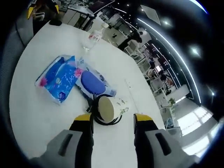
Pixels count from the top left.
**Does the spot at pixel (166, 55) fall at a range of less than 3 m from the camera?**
Nope.

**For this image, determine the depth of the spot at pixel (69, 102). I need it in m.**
The image puts the spot at pixel (69, 102) at a depth of 0.173 m.

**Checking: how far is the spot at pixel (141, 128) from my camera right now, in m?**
The spot at pixel (141, 128) has a depth from the camera of 0.068 m.

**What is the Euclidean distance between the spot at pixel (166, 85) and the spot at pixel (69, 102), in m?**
The spot at pixel (166, 85) and the spot at pixel (69, 102) are 5.968 m apart.

